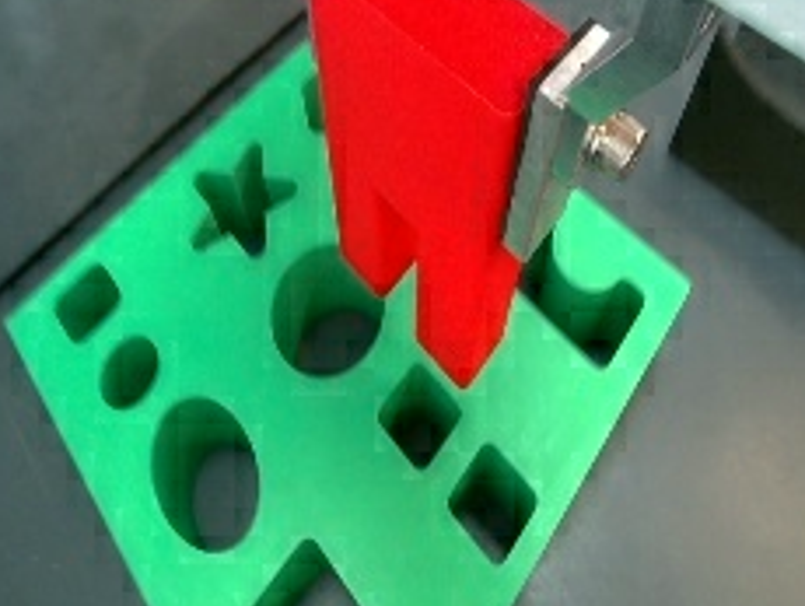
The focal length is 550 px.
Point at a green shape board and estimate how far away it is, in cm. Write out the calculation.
Position in the image: (180, 331)
Endpoints: (73, 257), (552, 528)
Size in the image = sqrt((552 - 73)**2 + (528 - 257)**2) = 550 px
True size ~ 24.2 cm
Distance from the camera = focal length * true size / size in the image = 550 * 24.2 / 550 = 24.2 cm
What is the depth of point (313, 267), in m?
0.28
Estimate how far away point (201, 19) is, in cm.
38.0
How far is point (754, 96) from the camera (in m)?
0.29
